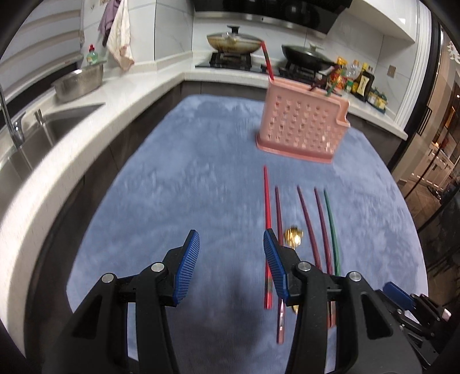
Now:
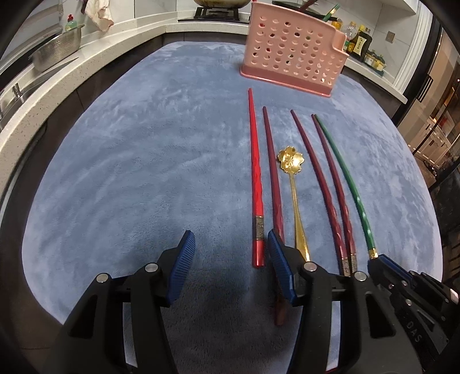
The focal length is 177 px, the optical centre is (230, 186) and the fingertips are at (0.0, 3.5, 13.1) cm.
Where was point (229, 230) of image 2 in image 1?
[250, 287]
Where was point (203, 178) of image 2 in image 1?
[233, 251]
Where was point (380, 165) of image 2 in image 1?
[368, 225]
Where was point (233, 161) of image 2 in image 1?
[253, 238]
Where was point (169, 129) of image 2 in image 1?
[204, 209]
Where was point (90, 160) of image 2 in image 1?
[140, 228]
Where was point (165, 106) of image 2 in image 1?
[197, 183]
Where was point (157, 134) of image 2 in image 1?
[195, 212]
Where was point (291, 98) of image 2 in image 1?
[299, 171]
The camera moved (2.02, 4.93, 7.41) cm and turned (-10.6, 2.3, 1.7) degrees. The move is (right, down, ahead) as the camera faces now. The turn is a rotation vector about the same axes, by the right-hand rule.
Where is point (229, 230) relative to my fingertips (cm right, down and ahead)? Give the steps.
In image 1: (250, 287)
Lens distortion: too large to triangulate
Depth: about 13.3 cm
Right of the camera = (x - centre x) * depth / focal length = (229 - 230) * 13.3 / 177 = -0.1 cm
Down from the camera = (y - centre y) * depth / focal length = (230 - 186) * 13.3 / 177 = 3.3 cm
From the fingertips = (right, down, depth) - fingertips = (-0.1, 3.3, 13.3) - (0.0, 3.5, 13.1) = (-0.1, -0.2, 0.2) cm
Is that point where the fingertips would close? yes
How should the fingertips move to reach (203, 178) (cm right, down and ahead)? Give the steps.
In image 1: (233, 251)
Lens distortion: too large to triangulate
Depth: about 15.4 cm
Right of the camera = (x - centre x) * depth / focal length = (203 - 230) * 15.4 / 177 = -2.3 cm
Down from the camera = (y - centre y) * depth / focal length = (178 - 186) * 15.4 / 177 = -0.7 cm
From the fingertips = (right, down, depth) - fingertips = (-2.3, -0.7, 15.4) - (0.0, 3.5, 13.1) = (-2.3, -4.2, 2.3) cm
Is that point where the fingertips would close? no
